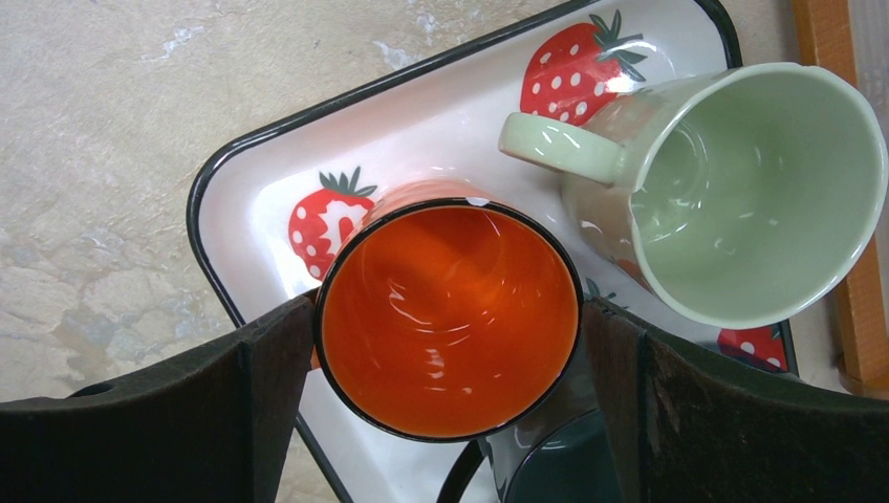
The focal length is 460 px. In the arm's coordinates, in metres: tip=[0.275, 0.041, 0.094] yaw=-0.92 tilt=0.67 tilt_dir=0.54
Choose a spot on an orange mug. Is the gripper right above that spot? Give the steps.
Orange mug: at (452, 293)
Where the gripper would land: (438, 262)
Gap right in the image ≈ 0.005 m
Gap up in the image ≈ -0.014 m
Image right, in the arm's axes = (cos(yaw), sin(yaw)) = (cos(-0.92), sin(-0.92)) = (0.606, -0.796)
Image up, in the arm's axes = (-sin(yaw), cos(yaw)) = (0.796, 0.606)
Move = gap right × image right + gap up × image up = 0.005 × (0.606, -0.796) + (-0.014) × (0.796, 0.606) = (-0.008, -0.012) m
Goal = tip + move = (0.275, 0.041) + (-0.008, -0.012) = (0.267, 0.029) m
Length of the move = √((-0.008)² + (-0.012)²) = 0.014 m
Lined up (within 0.02 m)? 0.014 < 0.02, so yes
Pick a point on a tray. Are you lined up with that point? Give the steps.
Tray: at (412, 126)
Where the gripper would land: (438, 262)
Gap right in the image ≈ -0.011 m
Gap up in the image ≈ 0.061 m
Image right, in the arm's axes = (cos(yaw), sin(yaw)) = (cos(-0.92), sin(-0.92)) = (0.606, -0.796)
Image up, in the arm's axes = (-sin(yaw), cos(yaw)) = (0.796, 0.606)
Move = gap right × image right + gap up × image up = -0.011 × (0.606, -0.796) + 0.061 × (0.796, 0.606) = (0.042, 0.046) m
Goal = tip + move = (0.275, 0.041) + (0.042, 0.046) = (0.317, 0.087) m
Length of the move = √(0.042² + 0.046²) = 0.062 m
Lined up (within 0.02 m)? 0.062 ≥ 0.02, so no
